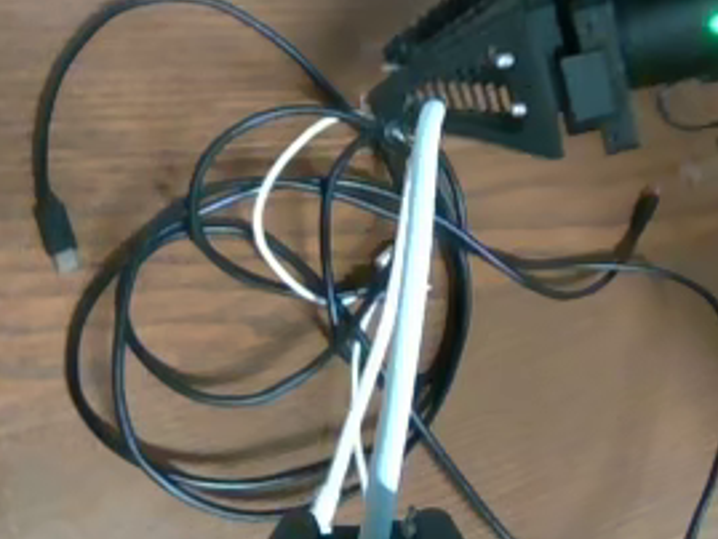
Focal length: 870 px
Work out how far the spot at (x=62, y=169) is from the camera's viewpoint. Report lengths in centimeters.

36.3 centimeters

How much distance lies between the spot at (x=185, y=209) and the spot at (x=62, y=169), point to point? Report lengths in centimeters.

5.3 centimeters

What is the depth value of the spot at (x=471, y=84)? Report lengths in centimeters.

34.8 centimeters

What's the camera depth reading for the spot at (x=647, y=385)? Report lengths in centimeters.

48.7 centimeters

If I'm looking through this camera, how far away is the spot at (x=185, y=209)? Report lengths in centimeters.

37.8 centimeters

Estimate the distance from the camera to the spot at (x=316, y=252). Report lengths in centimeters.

40.9 centimeters

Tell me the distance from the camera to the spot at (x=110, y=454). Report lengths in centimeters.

34.5 centimeters

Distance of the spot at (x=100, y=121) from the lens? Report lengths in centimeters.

37.6 centimeters

